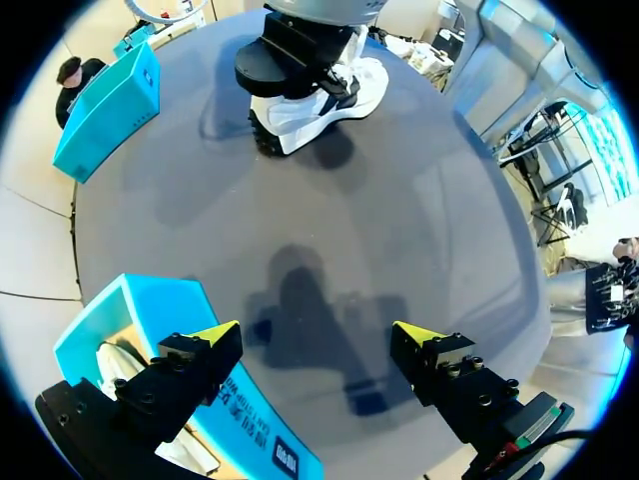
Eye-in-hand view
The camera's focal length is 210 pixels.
From the lens, the spot at (493, 299) is about 276 mm away.
Looking through the camera, the spot at (459, 217) is about 298 mm away.
The spot at (163, 165) sits 287 mm from the camera.
From where the picture was taken, the spot at (473, 194) is about 310 mm away.
